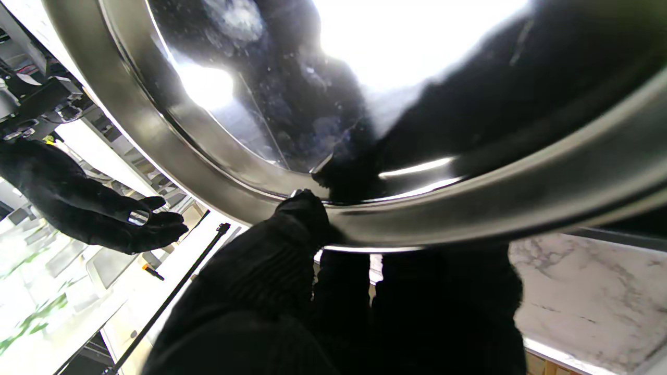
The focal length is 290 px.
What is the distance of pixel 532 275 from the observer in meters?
0.27

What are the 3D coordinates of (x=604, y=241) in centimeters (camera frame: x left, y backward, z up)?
(-19.6, -19.8, -3.0)

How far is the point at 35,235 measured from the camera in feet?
5.79

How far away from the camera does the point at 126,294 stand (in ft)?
4.06

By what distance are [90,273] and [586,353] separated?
6.001ft

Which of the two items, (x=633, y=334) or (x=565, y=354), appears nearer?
(x=633, y=334)

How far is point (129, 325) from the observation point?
2.34 meters

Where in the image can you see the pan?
[218,156]

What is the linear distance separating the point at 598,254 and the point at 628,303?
63 mm

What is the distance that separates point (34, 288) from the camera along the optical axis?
1434mm

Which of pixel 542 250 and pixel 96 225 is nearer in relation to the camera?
pixel 542 250

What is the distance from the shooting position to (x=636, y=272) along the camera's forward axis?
7.92 inches

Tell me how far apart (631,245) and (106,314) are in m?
1.59

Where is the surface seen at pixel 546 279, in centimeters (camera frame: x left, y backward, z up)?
(-20.2, -26.0, -7.4)

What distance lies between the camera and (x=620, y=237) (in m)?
0.19

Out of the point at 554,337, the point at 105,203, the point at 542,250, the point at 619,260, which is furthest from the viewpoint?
the point at 554,337

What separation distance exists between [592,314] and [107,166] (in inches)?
76.89

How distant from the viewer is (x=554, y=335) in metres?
0.32
